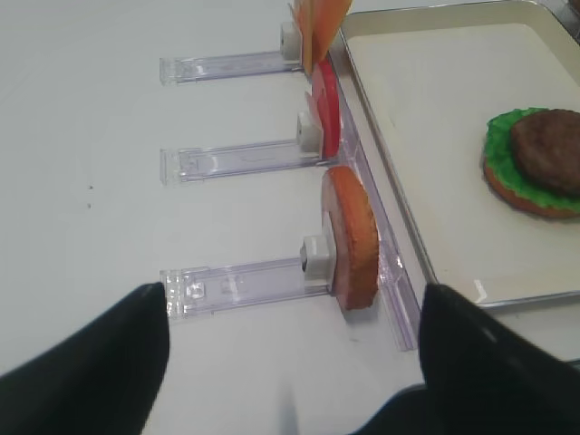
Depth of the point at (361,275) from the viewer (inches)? 10.4 inches.
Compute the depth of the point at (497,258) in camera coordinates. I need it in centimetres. 35.6 centimetres.
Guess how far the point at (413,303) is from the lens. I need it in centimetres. 32.9 centimetres.
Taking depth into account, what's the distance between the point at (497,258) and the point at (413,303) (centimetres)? 8.4 centimetres.
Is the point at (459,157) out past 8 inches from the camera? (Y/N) Y.
